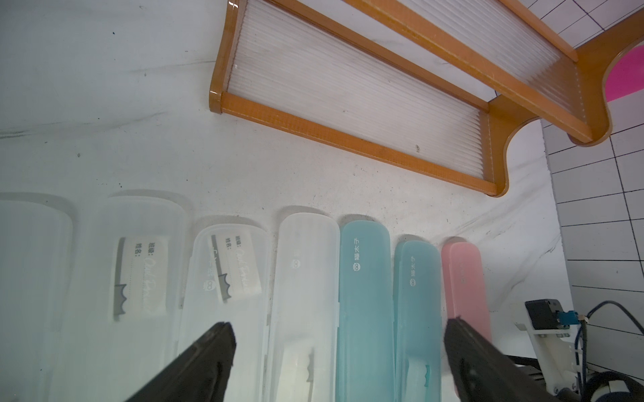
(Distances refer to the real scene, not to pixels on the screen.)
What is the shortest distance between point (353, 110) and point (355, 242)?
0.183 metres

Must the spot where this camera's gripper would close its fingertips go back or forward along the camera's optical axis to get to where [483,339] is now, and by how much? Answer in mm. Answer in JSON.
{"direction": "back", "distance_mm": 18}

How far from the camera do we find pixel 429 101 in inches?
16.16

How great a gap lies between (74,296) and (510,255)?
62.8 cm

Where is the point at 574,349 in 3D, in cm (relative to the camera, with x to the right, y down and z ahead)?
(28.6, 16.4, 26.4)

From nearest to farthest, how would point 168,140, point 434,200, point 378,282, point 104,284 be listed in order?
1. point 104,284
2. point 168,140
3. point 378,282
4. point 434,200

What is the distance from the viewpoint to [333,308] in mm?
279

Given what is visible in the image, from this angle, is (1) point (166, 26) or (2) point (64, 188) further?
(1) point (166, 26)

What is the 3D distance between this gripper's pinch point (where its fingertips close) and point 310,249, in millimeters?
181

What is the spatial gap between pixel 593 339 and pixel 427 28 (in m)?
0.724

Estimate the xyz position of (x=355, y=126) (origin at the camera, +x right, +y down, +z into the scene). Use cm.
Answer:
(3.6, -10.4, 33.4)

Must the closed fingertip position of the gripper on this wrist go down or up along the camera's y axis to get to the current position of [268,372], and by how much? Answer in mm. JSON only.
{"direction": "down", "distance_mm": 118}

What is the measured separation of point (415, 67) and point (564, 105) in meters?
0.216

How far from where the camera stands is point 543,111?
0.875ft

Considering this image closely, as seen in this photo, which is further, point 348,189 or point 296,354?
point 348,189

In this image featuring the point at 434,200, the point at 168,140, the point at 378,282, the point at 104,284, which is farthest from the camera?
the point at 434,200

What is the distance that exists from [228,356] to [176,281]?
16.4cm

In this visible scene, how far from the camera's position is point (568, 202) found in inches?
22.08

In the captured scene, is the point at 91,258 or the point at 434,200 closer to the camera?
the point at 91,258

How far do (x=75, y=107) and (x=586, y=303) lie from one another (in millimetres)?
928

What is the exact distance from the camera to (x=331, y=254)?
0.936 ft

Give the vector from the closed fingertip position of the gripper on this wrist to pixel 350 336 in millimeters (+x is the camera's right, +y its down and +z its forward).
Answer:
(22, 102, 177)

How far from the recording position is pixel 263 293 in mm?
247

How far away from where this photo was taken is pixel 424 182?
15.11 inches

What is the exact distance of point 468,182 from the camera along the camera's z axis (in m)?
0.393

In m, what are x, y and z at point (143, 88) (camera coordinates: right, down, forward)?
(-0.197, -0.111, 0.236)

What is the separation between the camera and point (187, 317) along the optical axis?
0.708 feet
